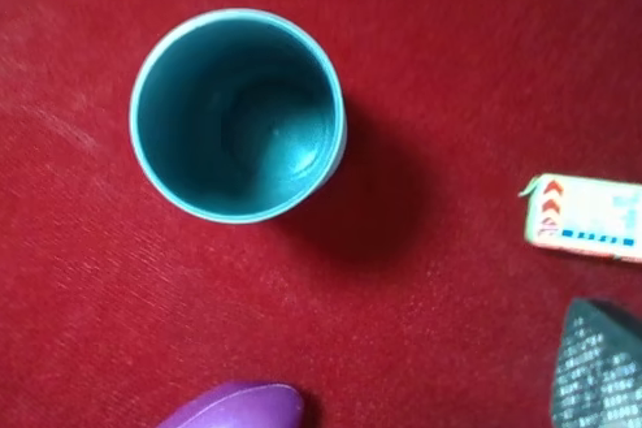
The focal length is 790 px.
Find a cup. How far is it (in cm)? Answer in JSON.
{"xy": [239, 130], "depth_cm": 36.7}
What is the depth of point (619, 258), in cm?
32.3
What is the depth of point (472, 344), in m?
0.346
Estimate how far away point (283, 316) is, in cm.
36.2
